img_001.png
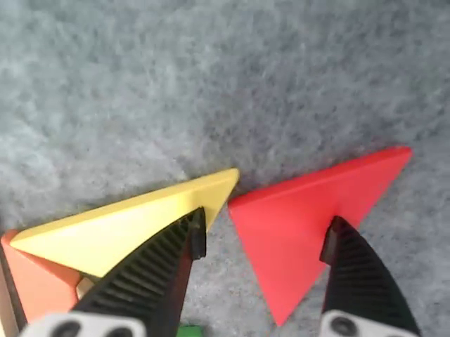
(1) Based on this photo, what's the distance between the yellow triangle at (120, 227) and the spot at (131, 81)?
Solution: around 5.5cm
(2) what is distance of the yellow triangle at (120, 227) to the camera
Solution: around 12.3cm
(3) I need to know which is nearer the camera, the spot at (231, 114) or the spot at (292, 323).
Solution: the spot at (231, 114)
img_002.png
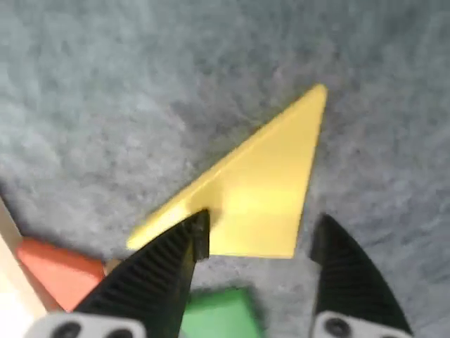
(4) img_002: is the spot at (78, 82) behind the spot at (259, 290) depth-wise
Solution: no
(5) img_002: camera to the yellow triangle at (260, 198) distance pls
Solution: around 11.4cm
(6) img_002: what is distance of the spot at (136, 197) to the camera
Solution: around 12.3cm
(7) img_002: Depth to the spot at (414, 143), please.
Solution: around 10.5cm
